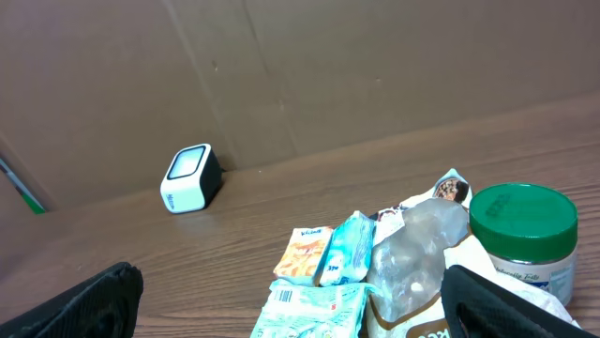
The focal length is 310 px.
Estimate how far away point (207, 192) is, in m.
0.579
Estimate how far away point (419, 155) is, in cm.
49.9
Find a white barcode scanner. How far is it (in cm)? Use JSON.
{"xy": [190, 186], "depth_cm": 55.1}
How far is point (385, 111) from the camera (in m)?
0.578
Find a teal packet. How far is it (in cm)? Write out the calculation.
Pixel: (351, 247)
Edge pixels: (341, 284), (361, 213)
Size in the image = sqrt((361 - 341)**2 + (284 - 213)**2) = 74 px
Actual size ~ 7.7 cm
Depth = focal length * actual size / size in the image = 310 * 7.7 / 74 = 32.3 cm
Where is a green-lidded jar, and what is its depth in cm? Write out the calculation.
Pixel: (523, 215)
Edge pixels: (508, 274), (552, 188)
Size in the image = sqrt((552 - 508)**2 + (274 - 188)**2) = 97 px
Actual size ~ 7.4 cm
Depth = focal length * actual size / size in the image = 310 * 7.4 / 97 = 23.6 cm
